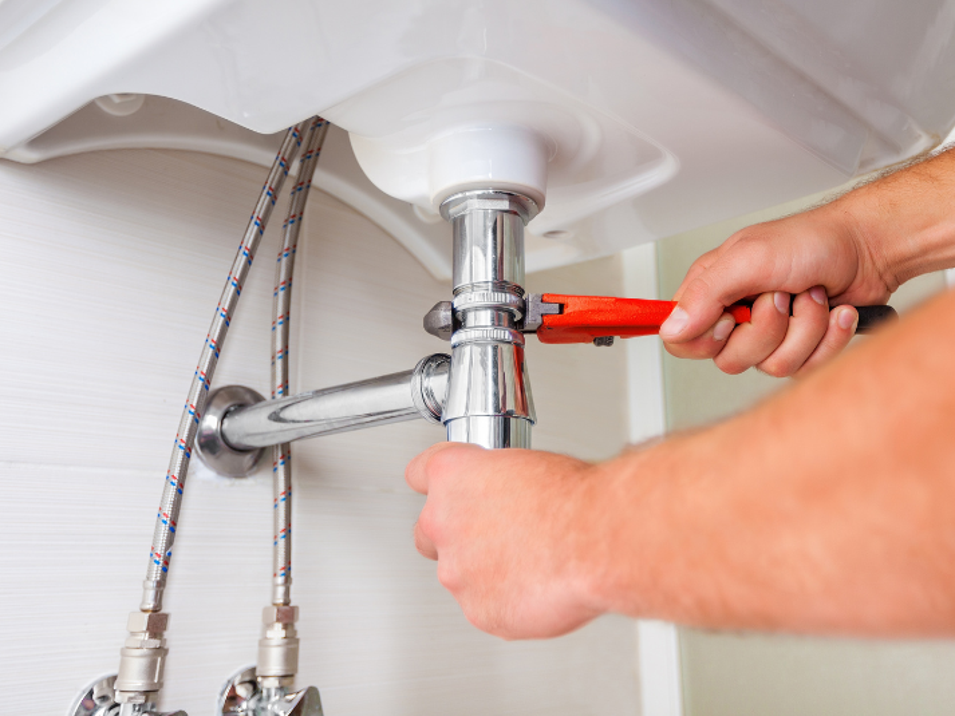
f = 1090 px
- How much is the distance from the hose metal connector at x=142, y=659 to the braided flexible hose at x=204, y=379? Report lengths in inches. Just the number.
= 6.1
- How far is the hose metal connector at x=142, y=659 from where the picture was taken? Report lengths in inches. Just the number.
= 23.0
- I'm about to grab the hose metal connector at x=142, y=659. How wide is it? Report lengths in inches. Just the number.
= 1.0
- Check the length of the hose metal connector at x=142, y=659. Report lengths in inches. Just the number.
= 1.9
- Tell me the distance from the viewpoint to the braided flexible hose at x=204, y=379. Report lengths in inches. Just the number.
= 24.8
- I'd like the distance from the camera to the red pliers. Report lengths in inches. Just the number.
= 22.8
